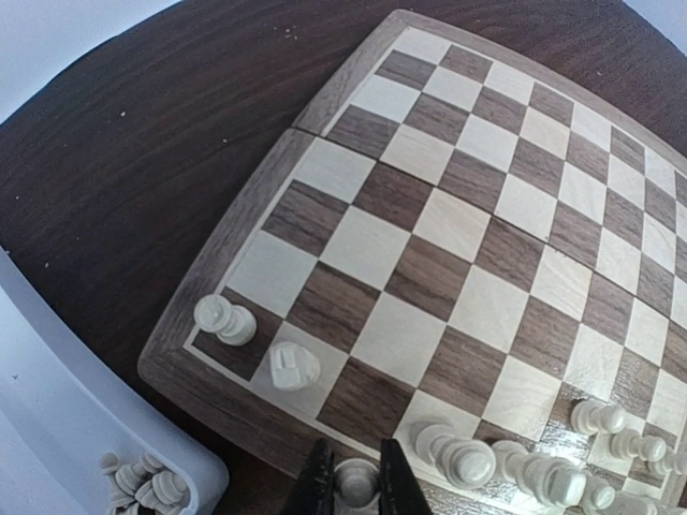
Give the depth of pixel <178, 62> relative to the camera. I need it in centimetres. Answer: Looks like 23.7 cm.
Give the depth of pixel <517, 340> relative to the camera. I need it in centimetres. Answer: Looks like 14.5 cm.
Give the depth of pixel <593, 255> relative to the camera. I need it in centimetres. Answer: Looks like 15.8 cm.
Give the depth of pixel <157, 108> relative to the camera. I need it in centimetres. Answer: Looks like 21.9 cm.
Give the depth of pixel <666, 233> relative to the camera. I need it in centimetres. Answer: Looks like 16.4 cm.
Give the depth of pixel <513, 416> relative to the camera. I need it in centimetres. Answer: Looks like 13.5 cm.
